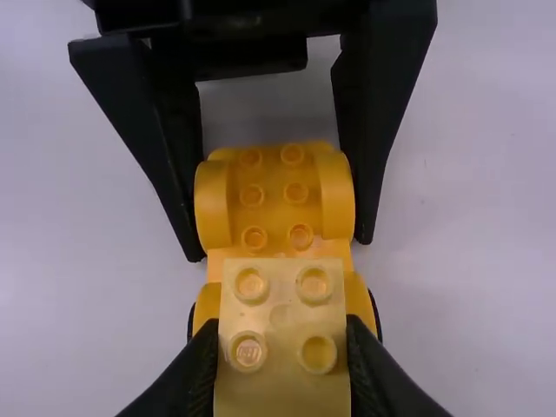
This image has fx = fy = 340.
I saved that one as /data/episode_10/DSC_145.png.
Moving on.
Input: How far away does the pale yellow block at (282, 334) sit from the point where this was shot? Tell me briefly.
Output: Roughly 0.083 m from the viewpoint.
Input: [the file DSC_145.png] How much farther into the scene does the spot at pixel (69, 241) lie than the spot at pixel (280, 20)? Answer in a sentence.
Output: My estimate is 0.048 m.
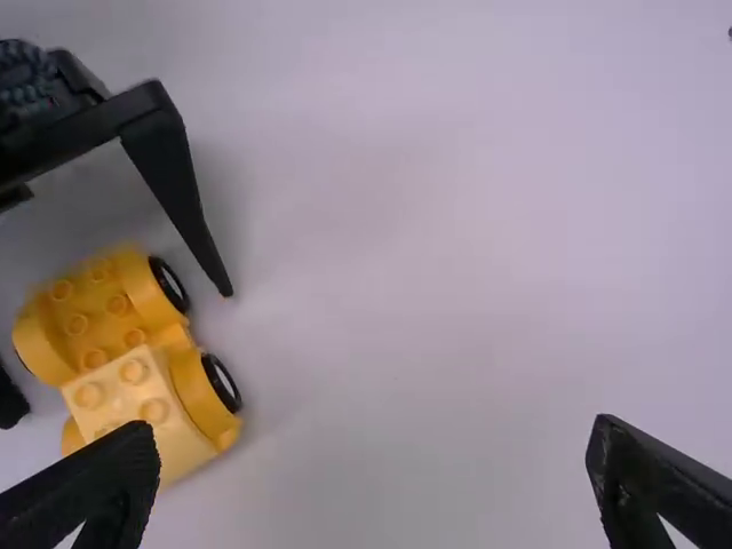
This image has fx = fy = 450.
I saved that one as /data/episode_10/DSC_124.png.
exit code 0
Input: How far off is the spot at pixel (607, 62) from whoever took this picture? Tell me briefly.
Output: 0.255 m.
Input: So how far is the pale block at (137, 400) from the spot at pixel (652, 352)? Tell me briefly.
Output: Best guess: 0.227 m.
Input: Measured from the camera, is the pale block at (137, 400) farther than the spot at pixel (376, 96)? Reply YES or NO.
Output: NO
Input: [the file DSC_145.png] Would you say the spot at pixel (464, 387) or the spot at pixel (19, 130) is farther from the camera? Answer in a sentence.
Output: That's the spot at pixel (19, 130).
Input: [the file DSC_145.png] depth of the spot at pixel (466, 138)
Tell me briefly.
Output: 0.157 m or so.
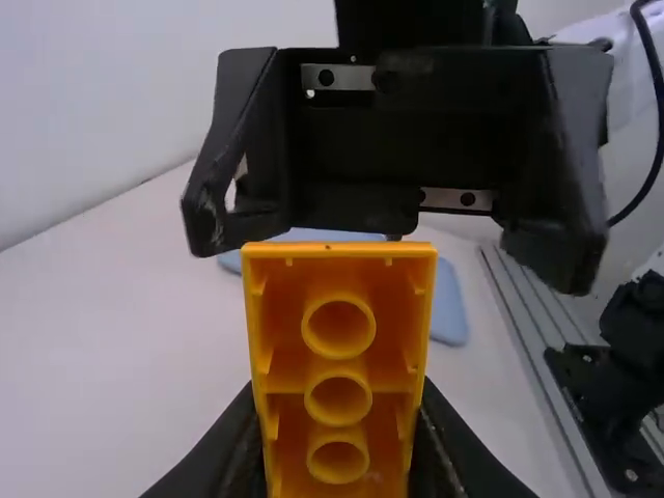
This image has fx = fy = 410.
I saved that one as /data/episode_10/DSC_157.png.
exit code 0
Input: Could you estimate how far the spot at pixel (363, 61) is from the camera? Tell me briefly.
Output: 0.147 m.
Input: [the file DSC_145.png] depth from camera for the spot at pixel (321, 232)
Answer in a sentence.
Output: That's 0.123 m.
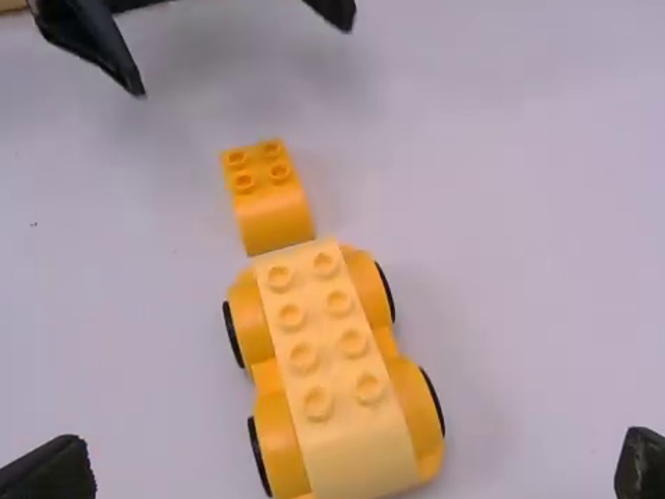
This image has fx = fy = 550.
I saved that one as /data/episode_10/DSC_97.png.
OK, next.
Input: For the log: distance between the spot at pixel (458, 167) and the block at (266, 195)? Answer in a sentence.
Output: That's roughly 0.100 m.
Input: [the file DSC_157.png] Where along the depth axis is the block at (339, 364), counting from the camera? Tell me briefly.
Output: 0.074 m from the camera.
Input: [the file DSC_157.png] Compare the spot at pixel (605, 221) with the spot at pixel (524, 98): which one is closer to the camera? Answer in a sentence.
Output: The nearer one is the spot at pixel (605, 221).
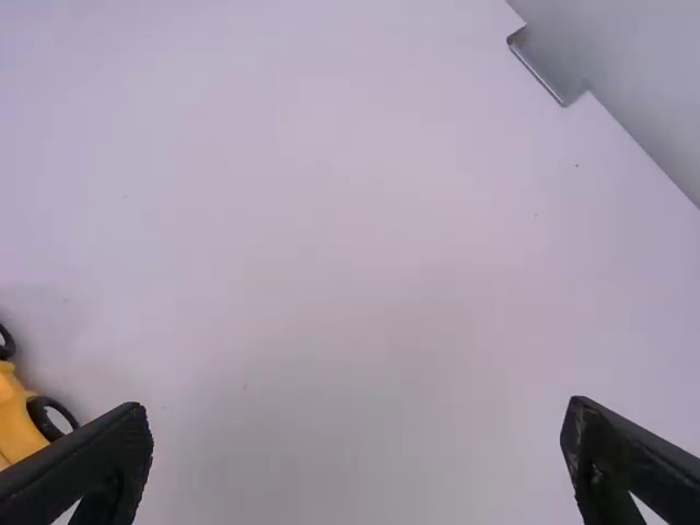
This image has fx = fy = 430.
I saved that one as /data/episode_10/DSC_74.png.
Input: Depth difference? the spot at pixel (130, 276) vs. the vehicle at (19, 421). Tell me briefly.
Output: Around 0.051 m deeper.
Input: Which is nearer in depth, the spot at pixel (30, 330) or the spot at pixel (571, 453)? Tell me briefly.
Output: Closer: the spot at pixel (571, 453)
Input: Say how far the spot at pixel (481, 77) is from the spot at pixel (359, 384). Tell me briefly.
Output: Roughly 0.219 m in a straight line.
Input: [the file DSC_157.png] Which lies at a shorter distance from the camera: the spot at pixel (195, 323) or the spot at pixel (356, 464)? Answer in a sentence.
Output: That's the spot at pixel (356, 464).
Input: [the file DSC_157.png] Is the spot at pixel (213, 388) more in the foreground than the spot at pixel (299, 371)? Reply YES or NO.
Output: NO
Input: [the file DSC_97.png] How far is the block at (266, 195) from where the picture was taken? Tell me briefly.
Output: Approximately 0.240 m.
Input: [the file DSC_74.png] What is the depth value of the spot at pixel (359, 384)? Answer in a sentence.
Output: I'd estimate 0.216 m.
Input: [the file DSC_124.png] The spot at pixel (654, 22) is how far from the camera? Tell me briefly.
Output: Somewhere near 0.266 m.
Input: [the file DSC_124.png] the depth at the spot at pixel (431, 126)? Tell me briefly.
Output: Roughly 0.236 m from the viewpoint.
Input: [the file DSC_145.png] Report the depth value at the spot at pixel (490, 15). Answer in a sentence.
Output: That's 0.181 m.
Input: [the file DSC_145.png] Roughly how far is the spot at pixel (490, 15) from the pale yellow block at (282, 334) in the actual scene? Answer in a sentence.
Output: It's about 0.201 m.
